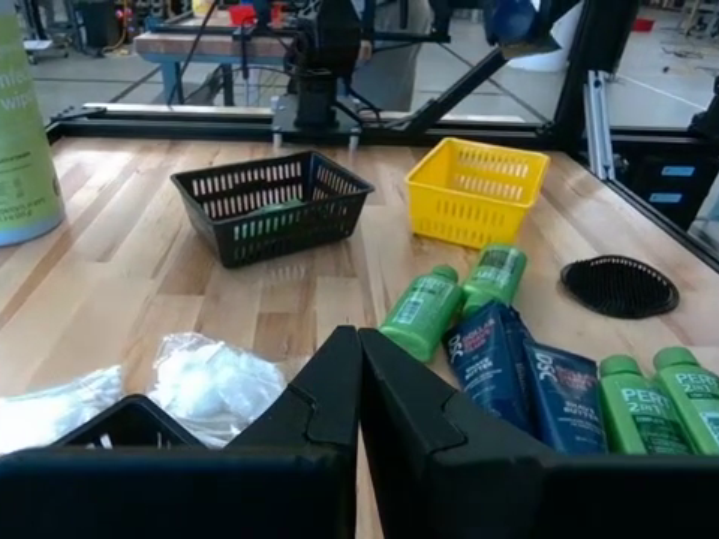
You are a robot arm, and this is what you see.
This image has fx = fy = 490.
Which is more close to camera, the point at <423, 295> or the point at <340, 35>?
A: the point at <423, 295>
B: the point at <340, 35>
Answer: A
The point at <421, 252> from the point at <589, 367>, distance?
A: 82.7 cm
B: 18.7 cm
C: 39.3 cm
Answer: B
How much distance separates the camera from the point at <98, 177>?
A: 103.5 cm
B: 54.7 cm
Answer: B
nearer the camera? the point at <382, 268> or the point at <589, 367>
A: the point at <589, 367>
B: the point at <382, 268>
Answer: A
Compute the depth of the point at <421, 252> in camera coordinates.
A: 90.6 cm
B: 45.3 cm
C: 22.6 cm
Answer: B
Calculate the distance from the point at <382, 268> to the point at <340, 35>.
A: 35.8 cm
B: 18.4 cm
Answer: A
